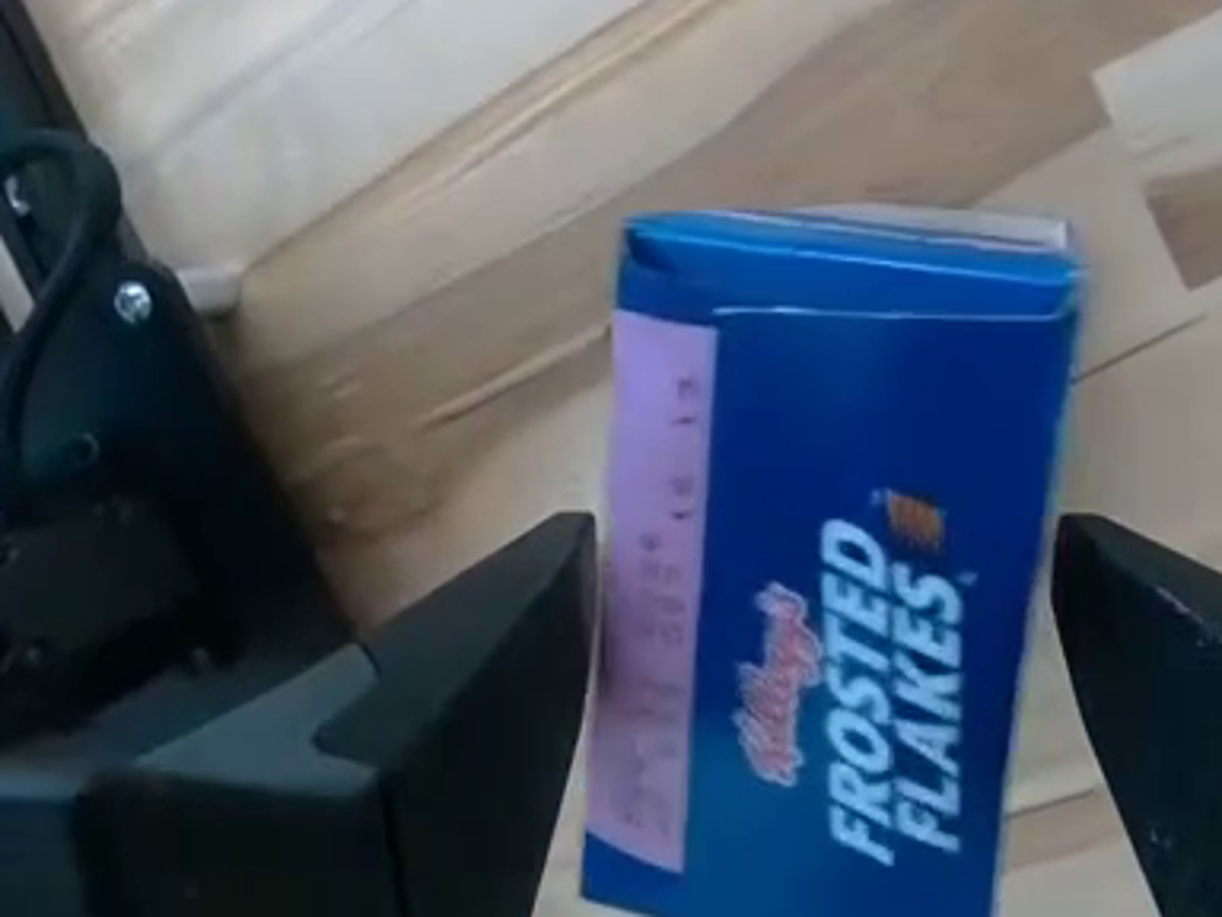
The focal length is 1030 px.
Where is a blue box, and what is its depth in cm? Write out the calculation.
Location: (841, 339)
Edge pixels: (607, 560), (1033, 591)
Size in pixels = √((1033 - 607)² + (591 - 560)²) = 427 px
Actual size ≈ 4.0 cm
Distance from the camera = focal length · actual size / size in pixels = 1030 · 4.0 / 427 = 9.6 cm
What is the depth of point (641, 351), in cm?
9.5
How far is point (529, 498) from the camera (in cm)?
24.4
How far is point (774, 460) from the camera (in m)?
0.093
